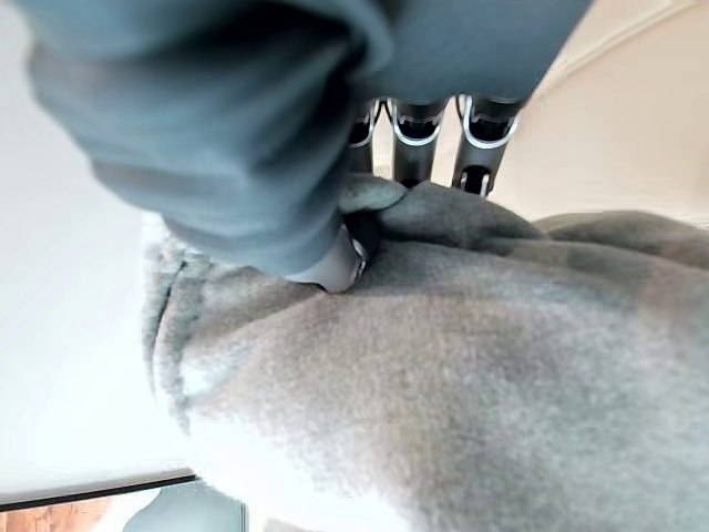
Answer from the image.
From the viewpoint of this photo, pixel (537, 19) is 60 mm away.
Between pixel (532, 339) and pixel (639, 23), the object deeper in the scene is pixel (639, 23).
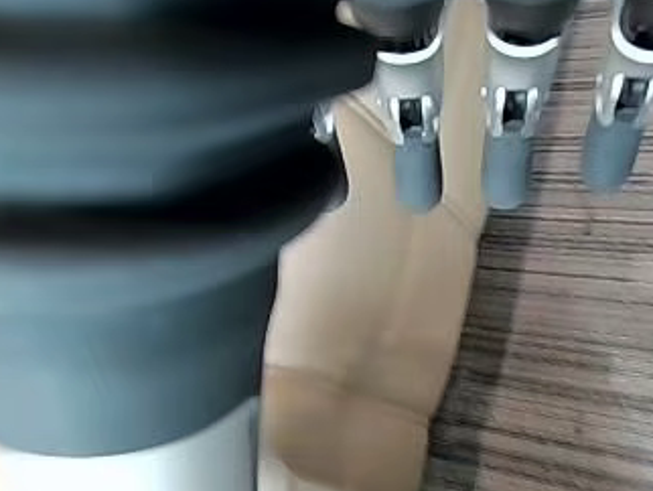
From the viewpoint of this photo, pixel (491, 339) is 683 mm away.
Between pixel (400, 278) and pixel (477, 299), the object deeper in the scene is pixel (477, 299).
